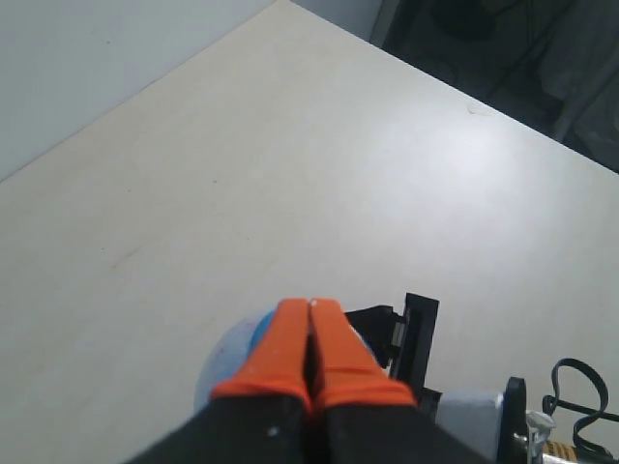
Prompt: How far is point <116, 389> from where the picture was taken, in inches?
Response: 14 inches

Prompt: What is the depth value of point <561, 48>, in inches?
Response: 70 inches

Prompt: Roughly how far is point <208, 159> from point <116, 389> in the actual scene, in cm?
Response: 24 centimetres

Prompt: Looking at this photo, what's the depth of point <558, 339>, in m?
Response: 0.45 metres

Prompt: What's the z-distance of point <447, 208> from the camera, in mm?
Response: 524 millimetres

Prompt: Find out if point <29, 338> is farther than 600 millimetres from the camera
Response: no

